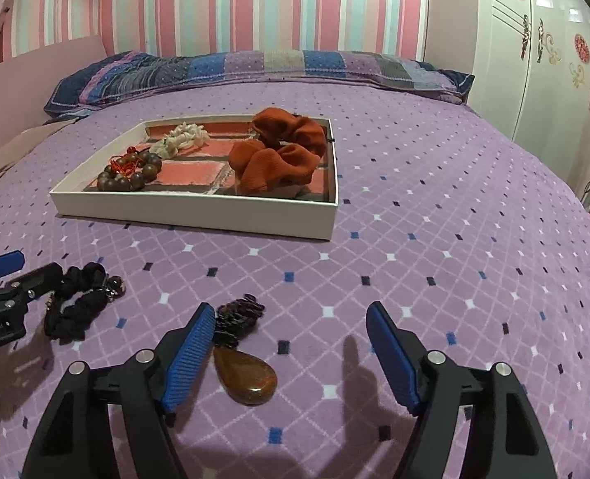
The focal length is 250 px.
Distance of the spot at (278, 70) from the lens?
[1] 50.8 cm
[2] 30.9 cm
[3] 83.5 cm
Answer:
3
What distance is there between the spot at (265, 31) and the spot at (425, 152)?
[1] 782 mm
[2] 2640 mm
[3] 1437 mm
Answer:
3
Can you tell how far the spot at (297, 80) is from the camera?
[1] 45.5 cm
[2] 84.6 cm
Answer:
2
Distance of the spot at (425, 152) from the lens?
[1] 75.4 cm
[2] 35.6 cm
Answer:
2
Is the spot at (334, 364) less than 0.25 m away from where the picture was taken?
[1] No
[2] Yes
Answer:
2
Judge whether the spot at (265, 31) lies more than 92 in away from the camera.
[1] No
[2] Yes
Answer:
1
